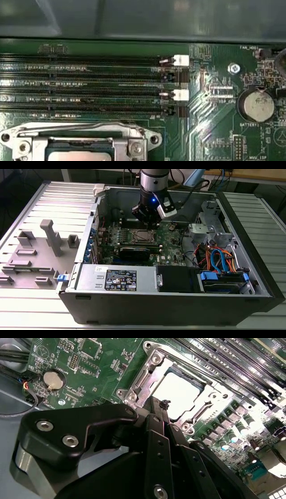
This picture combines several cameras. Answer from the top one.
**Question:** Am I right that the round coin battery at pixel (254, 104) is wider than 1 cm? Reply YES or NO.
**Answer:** YES

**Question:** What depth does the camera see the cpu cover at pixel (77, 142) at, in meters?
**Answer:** ~0.191 m

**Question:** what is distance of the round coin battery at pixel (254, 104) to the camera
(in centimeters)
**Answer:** ~19.4 cm

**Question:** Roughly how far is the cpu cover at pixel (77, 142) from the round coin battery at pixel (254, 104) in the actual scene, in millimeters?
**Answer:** ~115 mm

